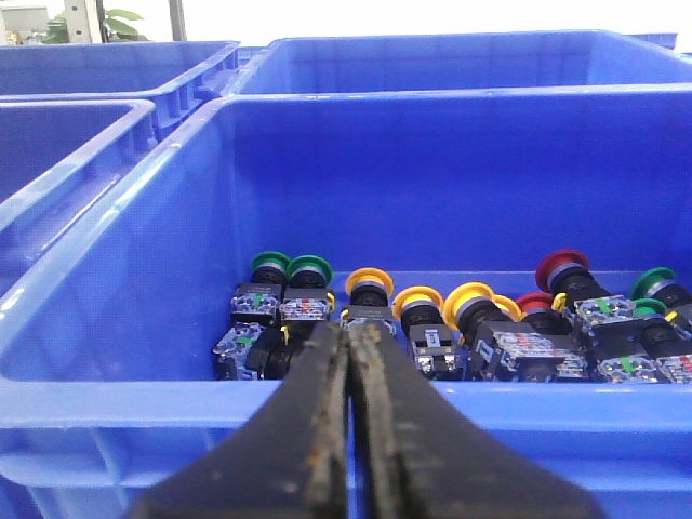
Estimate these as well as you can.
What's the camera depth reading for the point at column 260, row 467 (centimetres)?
6.1 cm

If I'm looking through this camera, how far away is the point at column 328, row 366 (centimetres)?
9.1 cm

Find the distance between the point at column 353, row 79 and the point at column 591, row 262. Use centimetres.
38.7 cm

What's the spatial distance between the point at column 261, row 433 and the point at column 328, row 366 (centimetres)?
2.2 cm

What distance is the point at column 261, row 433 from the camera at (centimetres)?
7.1 cm

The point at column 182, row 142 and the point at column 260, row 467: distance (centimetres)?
29.1 cm

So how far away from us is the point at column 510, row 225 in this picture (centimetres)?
45.4 cm

